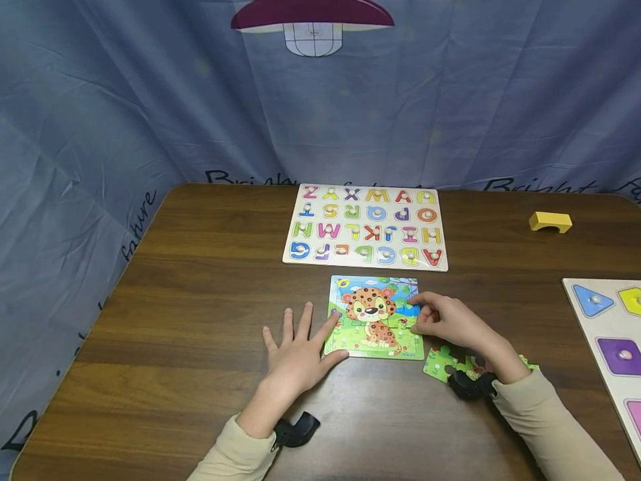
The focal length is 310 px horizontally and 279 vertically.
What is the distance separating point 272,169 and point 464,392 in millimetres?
565

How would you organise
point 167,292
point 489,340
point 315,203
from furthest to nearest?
point 315,203
point 167,292
point 489,340

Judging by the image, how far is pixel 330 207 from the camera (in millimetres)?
651

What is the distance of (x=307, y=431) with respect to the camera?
39.2cm

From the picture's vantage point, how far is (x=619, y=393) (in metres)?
0.40

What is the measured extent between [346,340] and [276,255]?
215 mm

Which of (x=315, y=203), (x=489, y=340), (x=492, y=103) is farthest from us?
(x=315, y=203)

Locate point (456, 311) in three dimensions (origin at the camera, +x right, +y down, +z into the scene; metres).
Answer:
(0.186, 0.108, 0.416)

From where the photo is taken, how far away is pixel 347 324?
0.50m

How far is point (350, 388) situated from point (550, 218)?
1.655 feet

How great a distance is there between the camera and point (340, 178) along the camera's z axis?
0.68m

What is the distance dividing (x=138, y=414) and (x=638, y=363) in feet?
2.33

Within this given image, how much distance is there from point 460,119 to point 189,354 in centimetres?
60.2

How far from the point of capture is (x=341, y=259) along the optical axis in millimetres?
569

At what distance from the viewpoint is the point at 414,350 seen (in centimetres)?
46.5

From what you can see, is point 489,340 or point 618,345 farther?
point 618,345

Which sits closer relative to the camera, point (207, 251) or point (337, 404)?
point (337, 404)

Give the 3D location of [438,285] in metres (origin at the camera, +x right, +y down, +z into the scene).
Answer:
(0.201, 0.085, 0.524)

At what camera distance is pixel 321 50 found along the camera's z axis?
434mm

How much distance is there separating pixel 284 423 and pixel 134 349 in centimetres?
27.2

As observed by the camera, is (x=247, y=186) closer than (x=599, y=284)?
No

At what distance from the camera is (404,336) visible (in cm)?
47.7

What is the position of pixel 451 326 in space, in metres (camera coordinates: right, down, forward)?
(0.176, 0.127, 0.409)
